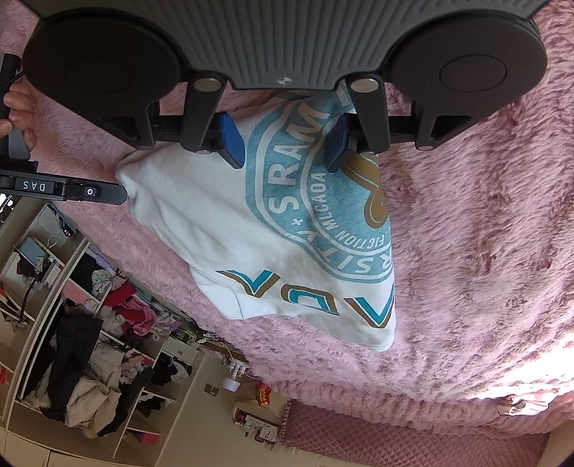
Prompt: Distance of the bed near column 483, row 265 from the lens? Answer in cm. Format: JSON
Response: {"value_cm": 20.1}

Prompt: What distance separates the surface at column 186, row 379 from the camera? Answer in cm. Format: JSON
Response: {"value_cm": 239.3}

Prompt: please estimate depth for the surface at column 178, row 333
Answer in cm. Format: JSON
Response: {"value_cm": 240.7}

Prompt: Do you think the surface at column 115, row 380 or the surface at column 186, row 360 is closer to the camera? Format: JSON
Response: {"value": "surface at column 115, row 380"}

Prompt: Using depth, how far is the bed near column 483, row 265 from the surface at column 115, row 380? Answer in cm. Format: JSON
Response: {"value_cm": 246.9}

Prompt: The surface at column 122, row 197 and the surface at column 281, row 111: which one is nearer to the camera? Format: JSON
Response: {"value": "surface at column 281, row 111"}

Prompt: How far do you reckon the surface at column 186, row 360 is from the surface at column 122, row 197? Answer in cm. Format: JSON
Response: {"value_cm": 276.8}

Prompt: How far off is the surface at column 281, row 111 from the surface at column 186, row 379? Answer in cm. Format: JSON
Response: {"value_cm": 299.5}

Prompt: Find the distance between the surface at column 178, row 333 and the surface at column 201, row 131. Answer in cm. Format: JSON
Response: {"value_cm": 277.7}

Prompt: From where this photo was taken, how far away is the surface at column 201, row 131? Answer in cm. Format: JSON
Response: {"value_cm": 8.4}

